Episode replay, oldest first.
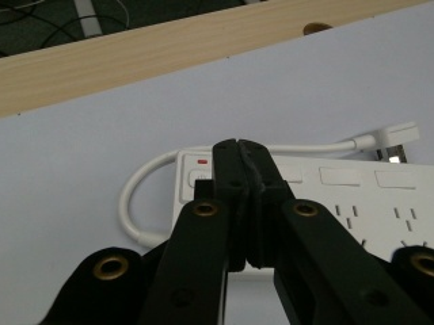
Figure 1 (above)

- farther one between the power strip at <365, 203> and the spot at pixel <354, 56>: spot at pixel <354, 56>
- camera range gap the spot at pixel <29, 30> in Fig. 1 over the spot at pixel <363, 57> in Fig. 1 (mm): 875
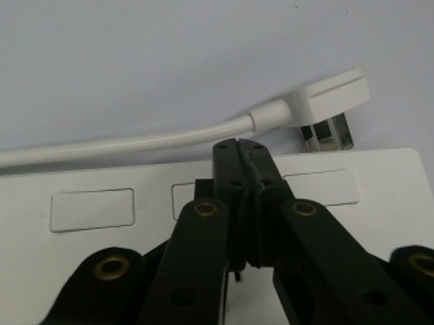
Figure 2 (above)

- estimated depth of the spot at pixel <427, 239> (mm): 114
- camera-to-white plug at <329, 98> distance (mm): 121
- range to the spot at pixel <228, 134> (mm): 129
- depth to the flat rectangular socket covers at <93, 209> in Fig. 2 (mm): 107
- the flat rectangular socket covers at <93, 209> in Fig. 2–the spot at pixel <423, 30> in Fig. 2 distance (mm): 215
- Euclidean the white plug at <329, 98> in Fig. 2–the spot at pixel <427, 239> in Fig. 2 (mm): 67
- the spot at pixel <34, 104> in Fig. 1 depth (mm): 277
